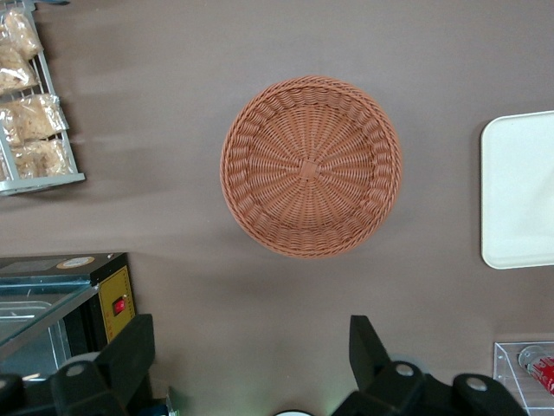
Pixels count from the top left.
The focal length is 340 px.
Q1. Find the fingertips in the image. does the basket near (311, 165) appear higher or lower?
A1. In the image, the basket near (311, 165) appears higher than the fingertips.

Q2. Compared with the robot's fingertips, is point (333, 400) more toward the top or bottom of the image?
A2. Point (333, 400) is nearer the bottom of the image than the robot's fingertips.

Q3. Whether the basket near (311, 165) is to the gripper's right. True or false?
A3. true

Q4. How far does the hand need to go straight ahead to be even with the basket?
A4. Approx. 43.3cm.

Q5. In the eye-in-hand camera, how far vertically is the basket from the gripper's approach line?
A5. Nudge it 6.2cm up.

